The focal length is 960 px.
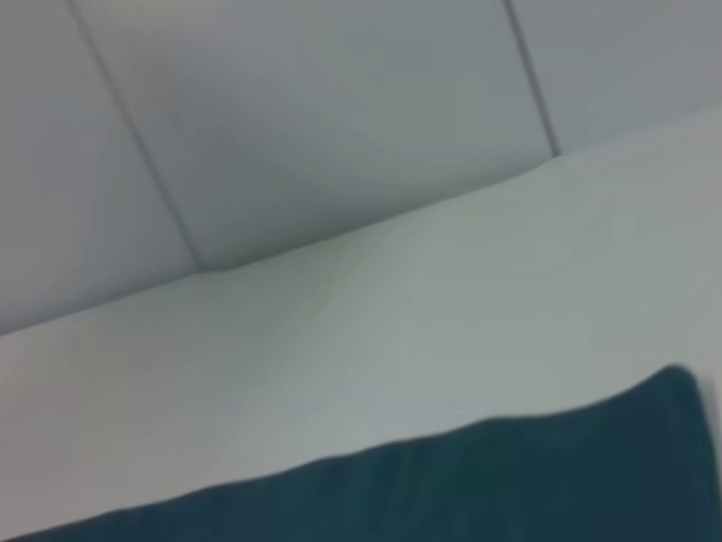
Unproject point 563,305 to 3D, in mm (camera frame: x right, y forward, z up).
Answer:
(130, 617, -22)

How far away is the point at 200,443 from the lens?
64.8 centimetres

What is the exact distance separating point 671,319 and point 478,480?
0.157 meters

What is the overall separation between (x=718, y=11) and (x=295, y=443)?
0.508m

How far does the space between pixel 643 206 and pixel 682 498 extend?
13.79 inches

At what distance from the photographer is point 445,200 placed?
3.015 ft

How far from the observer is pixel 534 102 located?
864 mm

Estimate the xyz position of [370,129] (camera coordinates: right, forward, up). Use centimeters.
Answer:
(0.9, 91.2, 13.3)

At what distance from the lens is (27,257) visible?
3.560 ft

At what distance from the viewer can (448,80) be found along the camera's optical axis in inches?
34.43

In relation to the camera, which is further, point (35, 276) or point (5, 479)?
point (35, 276)

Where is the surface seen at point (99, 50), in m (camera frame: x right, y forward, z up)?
(-0.254, 0.956, 0.215)

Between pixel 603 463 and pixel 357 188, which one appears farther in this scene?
pixel 357 188

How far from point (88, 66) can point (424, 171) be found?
0.349 metres

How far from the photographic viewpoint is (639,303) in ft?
1.896

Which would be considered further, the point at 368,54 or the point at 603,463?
the point at 368,54

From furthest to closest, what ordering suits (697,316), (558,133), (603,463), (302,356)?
(558,133) → (302,356) → (697,316) → (603,463)

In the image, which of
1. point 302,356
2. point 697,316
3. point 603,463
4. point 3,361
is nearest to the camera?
point 603,463

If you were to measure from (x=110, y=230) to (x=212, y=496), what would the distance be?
533mm

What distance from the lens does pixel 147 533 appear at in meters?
0.562

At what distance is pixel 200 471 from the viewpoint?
61.1 centimetres

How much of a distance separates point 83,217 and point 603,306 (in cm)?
63.7

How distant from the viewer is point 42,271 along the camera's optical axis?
1088mm
